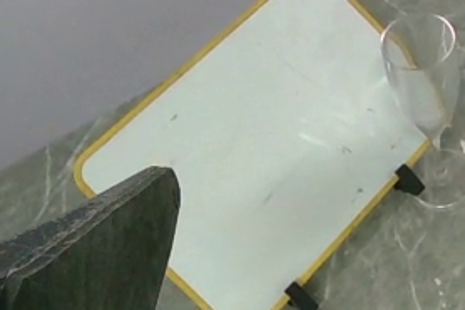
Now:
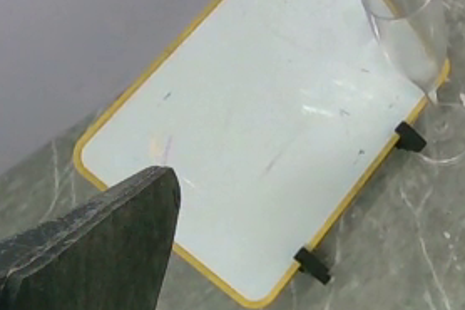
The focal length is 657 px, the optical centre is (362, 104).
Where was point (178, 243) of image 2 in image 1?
[170, 267]
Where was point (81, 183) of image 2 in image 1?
[73, 193]
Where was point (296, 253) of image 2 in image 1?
[287, 287]
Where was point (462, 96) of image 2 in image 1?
[462, 143]
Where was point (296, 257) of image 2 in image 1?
[287, 290]
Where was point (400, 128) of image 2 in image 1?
[400, 170]
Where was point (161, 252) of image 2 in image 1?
on the gripper
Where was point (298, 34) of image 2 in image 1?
[308, 68]
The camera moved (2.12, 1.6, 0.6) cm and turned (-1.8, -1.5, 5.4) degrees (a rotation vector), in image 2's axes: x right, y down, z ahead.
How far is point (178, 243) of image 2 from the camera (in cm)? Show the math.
Match in image 1: (170, 267)
Lens distortion: small
Without the rotation = (170, 267) rotated by (1.8, 1.5, -5.4) degrees = (205, 260)
Disparity in x = 205 - 178 = 27 px
Pixels from centre = 205 - 362 = -157 px
Depth = (focal length * move right - pixels from centre * move ahead) / disparity = (657 * 2.12 - (-157) * 0.6) / 27 = (1392.84 - (-94.2)) / 27 = 1487.04 / 27 = 55.1 cm
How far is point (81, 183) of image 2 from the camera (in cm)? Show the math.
Match in image 1: (73, 193)
Lens distortion: small
Without the rotation = (73, 193) rotated by (1.8, 1.5, -5.4) degrees = (103, 197)
Disparity in x = 103 - 81 = 22 px
Pixels from centre = 103 - 362 = -259 px
Depth = (focal length * move right - pixels from centre * move ahead) / disparity = (657 * 2.12 - (-259) * 0.6) / 22 = (1392.84 - (-155.4)) / 22 = 1548.24 / 22 = 70.4 cm
